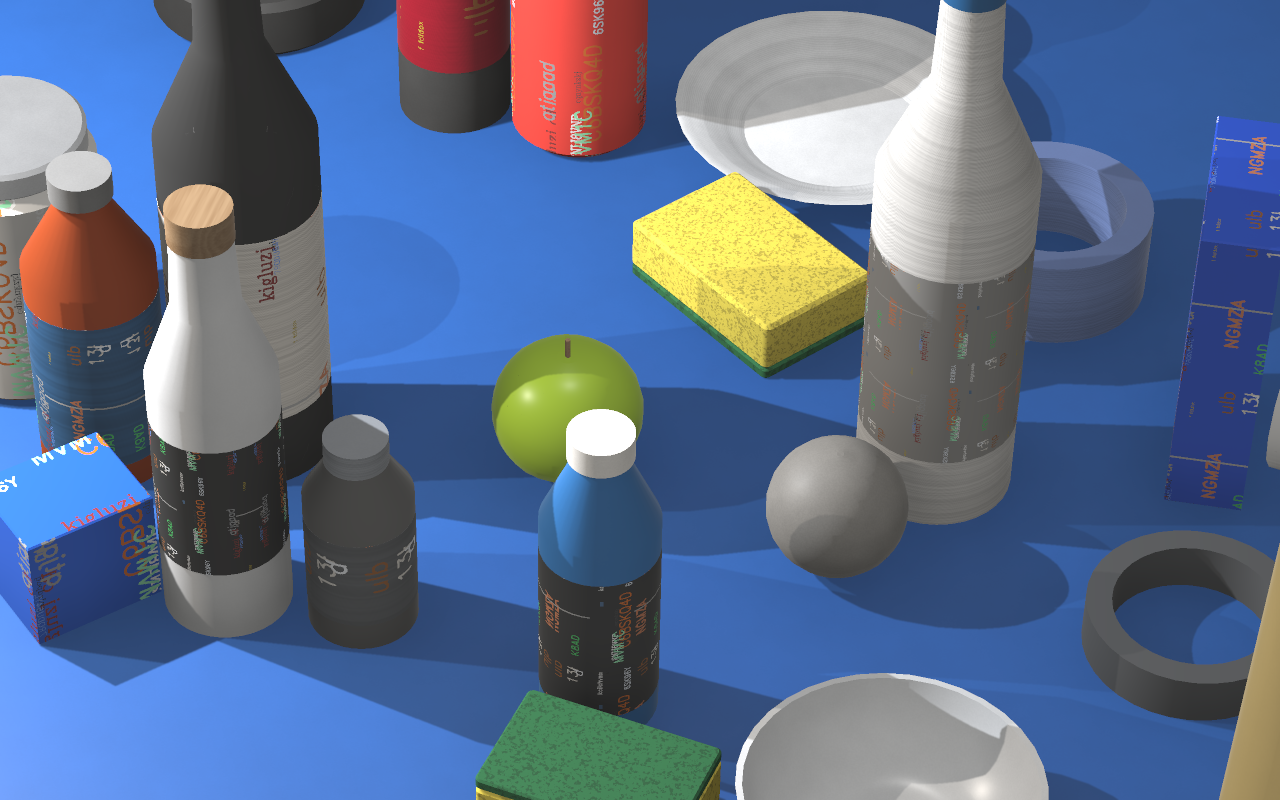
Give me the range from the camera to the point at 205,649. approx. 1.78 metres
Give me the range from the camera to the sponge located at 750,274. approx. 1.93 metres
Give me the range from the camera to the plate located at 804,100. approx. 2.09 metres
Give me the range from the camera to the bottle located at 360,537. approx. 1.73 metres
